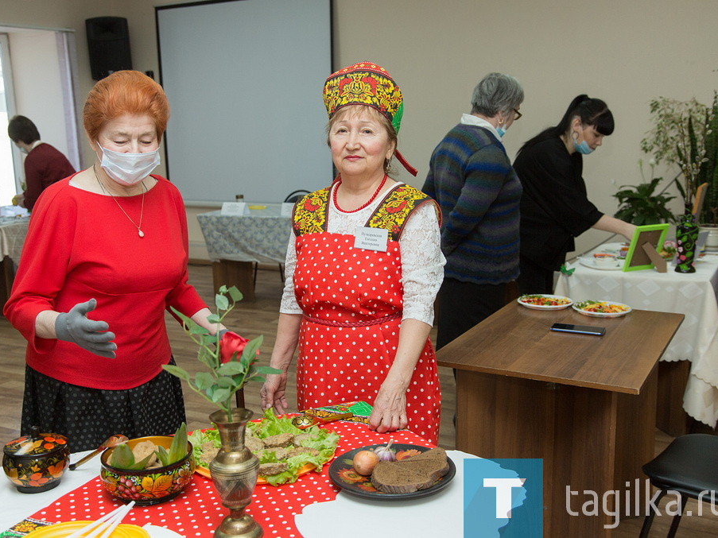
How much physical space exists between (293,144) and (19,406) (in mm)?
4224

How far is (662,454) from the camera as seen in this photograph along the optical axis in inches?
77.4

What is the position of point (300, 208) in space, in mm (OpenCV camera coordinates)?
(-157, -161, 1804)

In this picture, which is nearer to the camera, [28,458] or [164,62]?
[28,458]

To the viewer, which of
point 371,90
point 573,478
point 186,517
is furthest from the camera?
point 573,478

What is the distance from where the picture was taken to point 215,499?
3.84 ft

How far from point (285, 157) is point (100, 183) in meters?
5.75

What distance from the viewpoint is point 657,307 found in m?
3.12

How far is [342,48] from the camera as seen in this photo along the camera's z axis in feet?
22.5

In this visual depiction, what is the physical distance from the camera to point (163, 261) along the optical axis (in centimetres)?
166

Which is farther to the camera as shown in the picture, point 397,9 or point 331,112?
point 397,9

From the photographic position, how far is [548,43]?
5.88 m

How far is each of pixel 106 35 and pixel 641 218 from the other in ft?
20.9

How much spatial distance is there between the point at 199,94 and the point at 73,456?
6808mm

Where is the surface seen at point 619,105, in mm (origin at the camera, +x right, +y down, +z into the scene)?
(2171, -1364, 5701)

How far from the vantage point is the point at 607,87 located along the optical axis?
226 inches

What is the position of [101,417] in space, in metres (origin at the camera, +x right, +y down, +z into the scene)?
(-0.63, 0.37, 1.66)

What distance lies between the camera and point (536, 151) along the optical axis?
3328mm

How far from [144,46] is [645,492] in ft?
24.1

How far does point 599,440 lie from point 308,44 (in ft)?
18.8

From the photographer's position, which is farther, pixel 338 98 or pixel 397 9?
pixel 397 9

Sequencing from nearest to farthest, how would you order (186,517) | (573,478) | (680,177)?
(186,517) → (573,478) → (680,177)

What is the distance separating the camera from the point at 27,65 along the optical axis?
762cm
